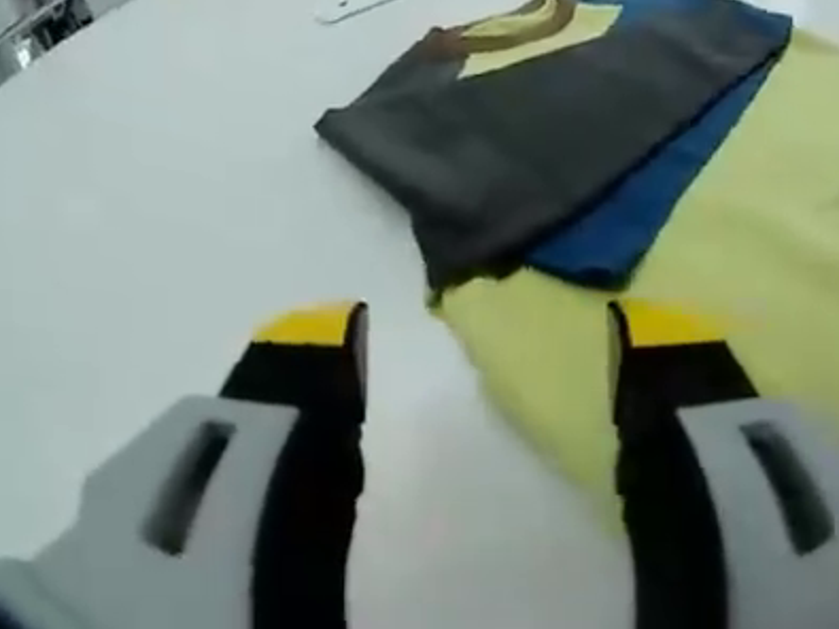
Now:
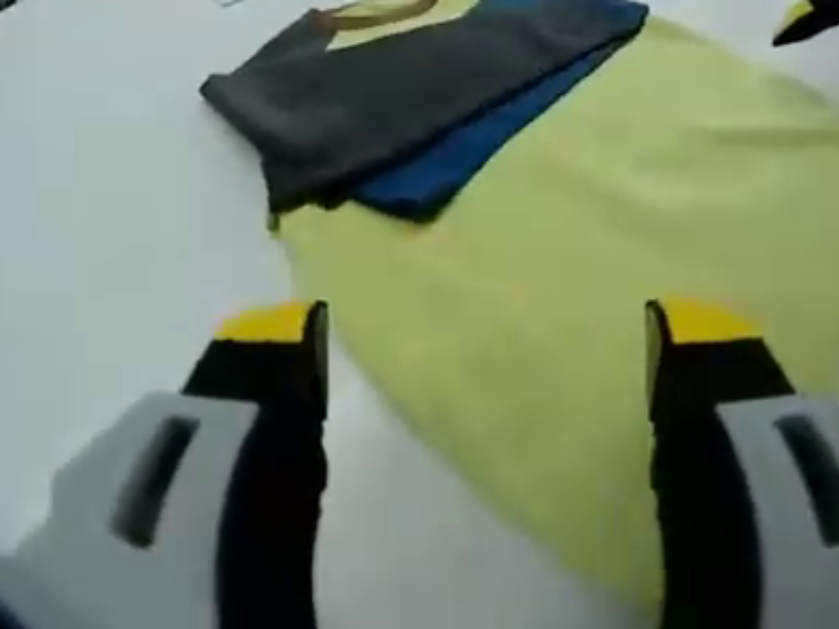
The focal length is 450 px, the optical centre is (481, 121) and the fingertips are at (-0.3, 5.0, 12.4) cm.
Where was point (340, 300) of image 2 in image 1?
[524, 386]
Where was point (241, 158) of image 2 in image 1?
[381, 215]
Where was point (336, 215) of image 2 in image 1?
[510, 286]
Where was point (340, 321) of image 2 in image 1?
[515, 404]
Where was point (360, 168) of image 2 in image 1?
[533, 231]
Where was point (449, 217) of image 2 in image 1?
[641, 284]
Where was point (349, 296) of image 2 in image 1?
[536, 382]
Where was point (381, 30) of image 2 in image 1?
[518, 53]
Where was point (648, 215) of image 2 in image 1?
[834, 267]
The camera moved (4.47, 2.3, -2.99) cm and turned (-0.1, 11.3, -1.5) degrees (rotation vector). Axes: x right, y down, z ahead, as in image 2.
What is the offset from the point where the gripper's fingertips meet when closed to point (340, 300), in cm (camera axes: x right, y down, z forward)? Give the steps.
Same point in image 1: (524, 386)
Lens distortion: too large to triangulate
Depth ~ 17.1 cm
Right of the camera ~ -5.9 cm
Down from the camera ~ 7.5 cm
Offset = (right, down, depth) - fingertips = (-5.9, 7.5, 17.1) - (-0.3, 5.0, 12.4) = (-5.6, 2.5, 4.7) cm
Would the fingertips close on that exact spot? no
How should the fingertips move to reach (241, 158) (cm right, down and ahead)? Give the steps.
Same point in image 1: (381, 215)
Lens distortion: large, but it has little effect on this depth
With the camera's turn undone = (381, 215) rotated by (0.1, -11.3, 1.5) degrees = (280, 216)
Disparity in y = 216 - 158 = 58 px
Pixels from centre = 216 - 121 = 95 px
Depth = (focal length * move down - pixels from centre * move ahead) / disparity = (450 * 2.3 - 95 * (-2.99)) / 58 = (1035 - (-284.05)) / 58 = 1319.05 / 58 = 22.7 cm
Right of the camera ~ -13.5 cm
Down from the camera ~ 2.1 cm
Offset = (right, down, depth) - fingertips = (-13.5, 2.1, 22.7) - (-0.3, 5.0, 12.4) = (-13.2, -2.9, 10.3) cm
Would the fingertips close on that exact spot? no
